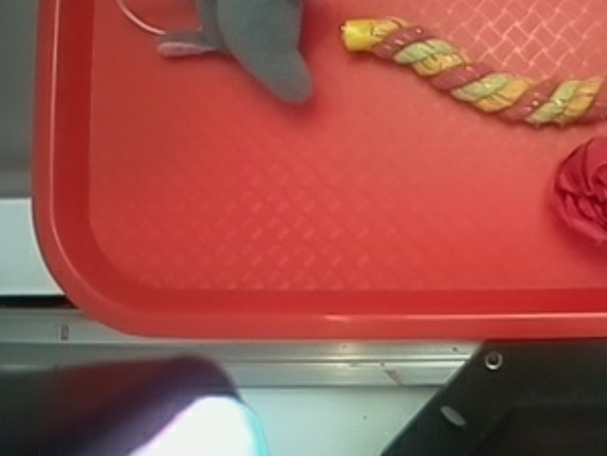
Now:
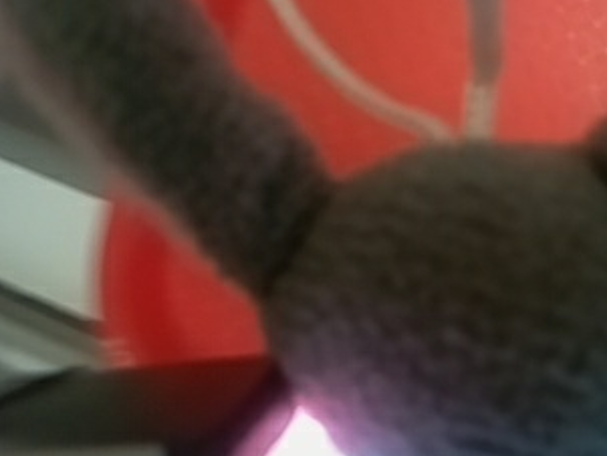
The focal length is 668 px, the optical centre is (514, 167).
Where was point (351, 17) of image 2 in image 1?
out of view
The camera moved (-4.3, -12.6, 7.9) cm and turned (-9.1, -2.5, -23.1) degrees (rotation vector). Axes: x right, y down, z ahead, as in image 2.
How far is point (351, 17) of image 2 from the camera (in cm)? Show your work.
Same point in image 1: out of view, so can't triangulate
Depth ≈ 19.7 cm
